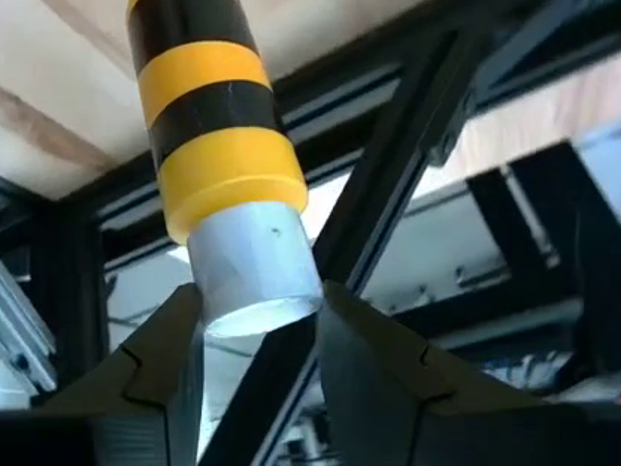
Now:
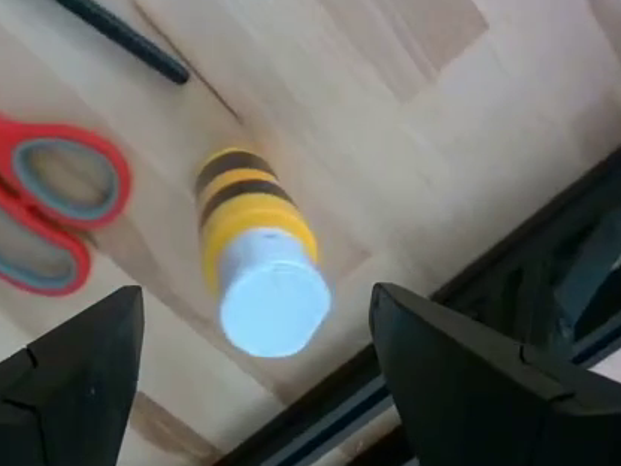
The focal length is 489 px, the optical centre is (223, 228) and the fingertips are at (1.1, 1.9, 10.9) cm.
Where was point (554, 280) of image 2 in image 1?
[486, 46]
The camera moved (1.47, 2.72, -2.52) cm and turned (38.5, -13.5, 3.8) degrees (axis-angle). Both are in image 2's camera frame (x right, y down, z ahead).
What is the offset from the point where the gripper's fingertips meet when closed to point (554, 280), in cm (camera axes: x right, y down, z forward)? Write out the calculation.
In image 1: (486, 46)
Lens distortion: small
With the camera's turn undone = (486, 46) rotated by (-38.5, 13.5, -3.8) degrees = (646, 363)
Shift in x = 646 − 554 = 92 px
Pixels from centre = 646 − 223 = 423 px
Depth = (focal length × move right − pixels from centre × move ahead) / shift = (489 × 1.47 − 423 × (-2.52)) / 92 = (718.83 − (-1065.96)) / 92 = 1784.79 / 92 = 19.4 cm
Right of the camera ≈ 13.3 cm
Down from the camera ≈ 2.1 cm
From the fingertips = (right, down, depth) − fingertips = (13.3, 2.1, 19.4) − (1.1, 1.9, 10.9) = (12.2, 0.2, 8.5) cm
If I closed now, would that point be between the fingertips? no
